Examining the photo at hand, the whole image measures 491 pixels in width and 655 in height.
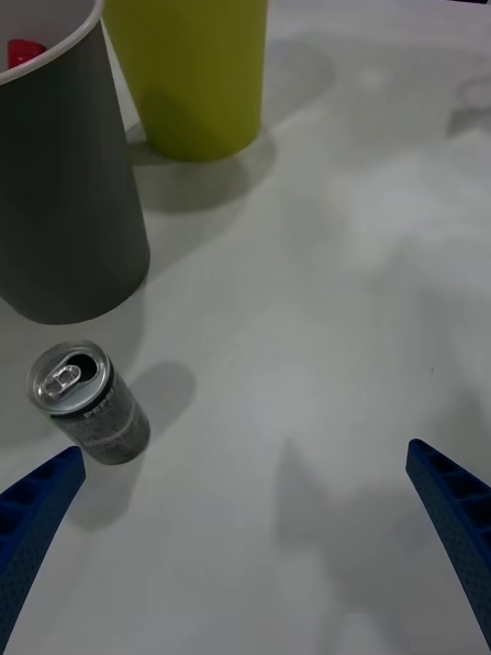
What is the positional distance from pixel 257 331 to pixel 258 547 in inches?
7.15

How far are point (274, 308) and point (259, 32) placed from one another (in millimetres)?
301

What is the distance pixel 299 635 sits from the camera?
271mm

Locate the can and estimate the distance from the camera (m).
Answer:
(88, 403), 0.260 m

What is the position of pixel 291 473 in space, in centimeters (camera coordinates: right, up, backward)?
(3.5, -11.1, -32.7)

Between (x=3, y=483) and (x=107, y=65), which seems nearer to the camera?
(x=107, y=65)

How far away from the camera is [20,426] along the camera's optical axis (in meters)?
0.360

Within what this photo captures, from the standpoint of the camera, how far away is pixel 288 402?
360 mm

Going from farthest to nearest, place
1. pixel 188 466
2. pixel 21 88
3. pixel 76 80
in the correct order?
pixel 188 466
pixel 76 80
pixel 21 88

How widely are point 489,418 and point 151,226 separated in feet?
1.255

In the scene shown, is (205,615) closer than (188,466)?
Yes

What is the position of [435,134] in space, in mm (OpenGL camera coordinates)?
(245, 248, -553)

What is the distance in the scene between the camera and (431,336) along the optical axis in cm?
38.9

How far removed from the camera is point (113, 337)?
405 mm

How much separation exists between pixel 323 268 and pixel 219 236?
119 millimetres

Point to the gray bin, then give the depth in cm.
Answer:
[53, 201], 30.1 cm

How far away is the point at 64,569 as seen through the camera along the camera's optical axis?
0.980 feet

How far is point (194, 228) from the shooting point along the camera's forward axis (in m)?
0.480

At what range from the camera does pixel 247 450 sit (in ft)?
1.113
